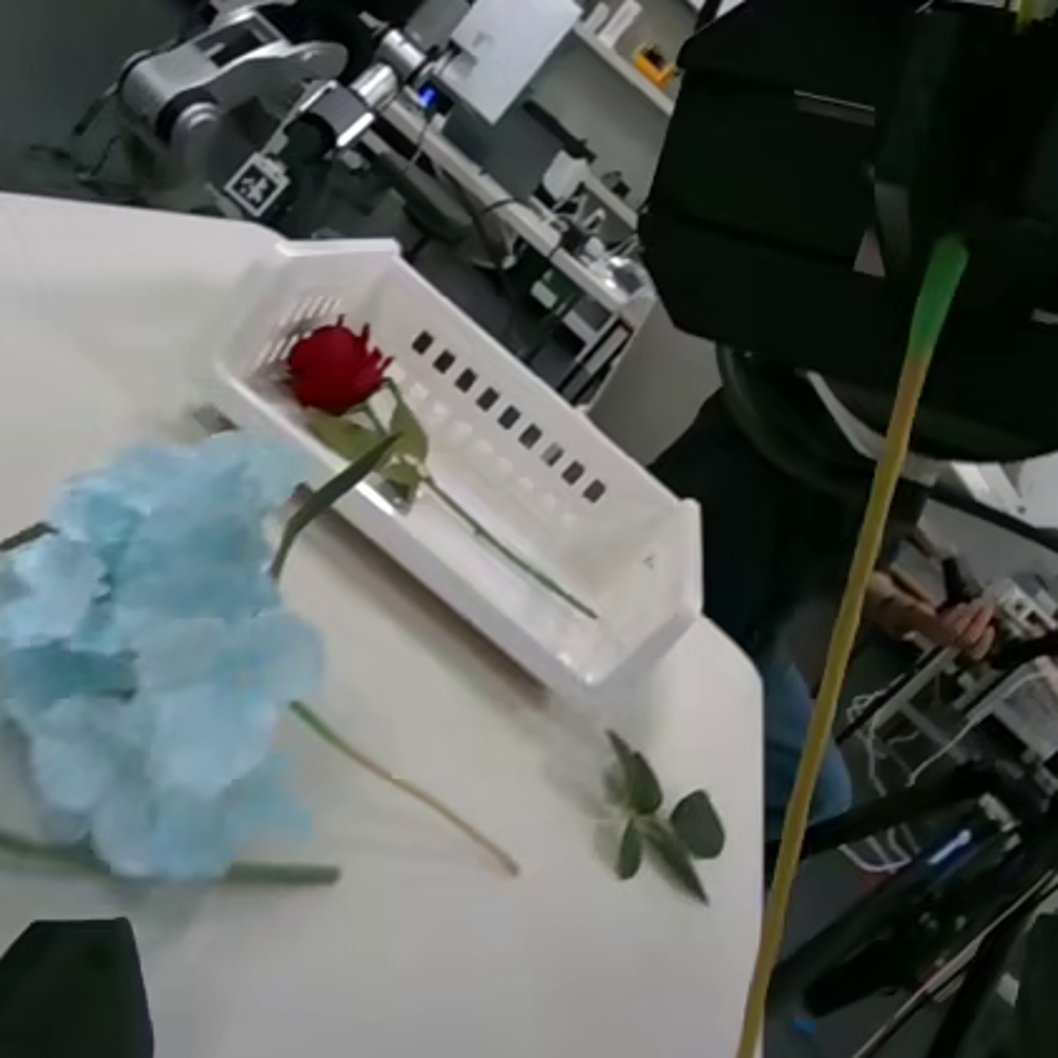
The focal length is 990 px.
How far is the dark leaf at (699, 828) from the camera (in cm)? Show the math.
True size ≈ 4.3 cm
Edges: (685, 800), (714, 858)
Size in pixels = √((714 - 685)² + (858 - 800)²) = 65 px
Distance = focal length · true size / size in pixels = 990 · 4.3 / 65 = 65.5 cm
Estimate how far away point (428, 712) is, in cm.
56.5
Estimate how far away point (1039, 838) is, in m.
1.099
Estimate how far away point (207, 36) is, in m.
2.009
